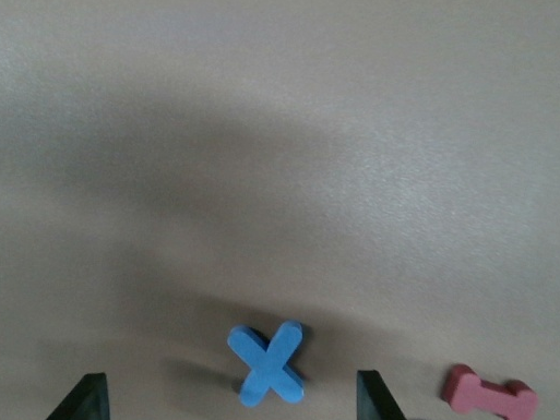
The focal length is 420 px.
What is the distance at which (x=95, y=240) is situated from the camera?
163 millimetres

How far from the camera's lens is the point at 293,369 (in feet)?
0.555

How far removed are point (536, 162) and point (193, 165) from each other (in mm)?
130

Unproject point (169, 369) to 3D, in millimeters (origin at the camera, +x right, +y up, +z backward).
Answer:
(-45, -65, -169)

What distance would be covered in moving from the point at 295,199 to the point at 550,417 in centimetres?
13.8

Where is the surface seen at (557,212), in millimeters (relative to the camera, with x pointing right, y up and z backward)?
(106, -1, -165)

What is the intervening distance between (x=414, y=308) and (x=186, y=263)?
9.2 cm

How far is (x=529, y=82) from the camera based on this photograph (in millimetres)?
161

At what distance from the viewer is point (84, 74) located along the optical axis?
15.7 cm

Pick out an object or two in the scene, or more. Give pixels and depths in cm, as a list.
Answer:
- red letter (490, 395): 16.5 cm

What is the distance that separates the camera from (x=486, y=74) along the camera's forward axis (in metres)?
0.160

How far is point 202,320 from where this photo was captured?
167 mm

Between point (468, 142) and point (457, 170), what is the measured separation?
1.1cm

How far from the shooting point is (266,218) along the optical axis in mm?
164

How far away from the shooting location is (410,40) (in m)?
0.159
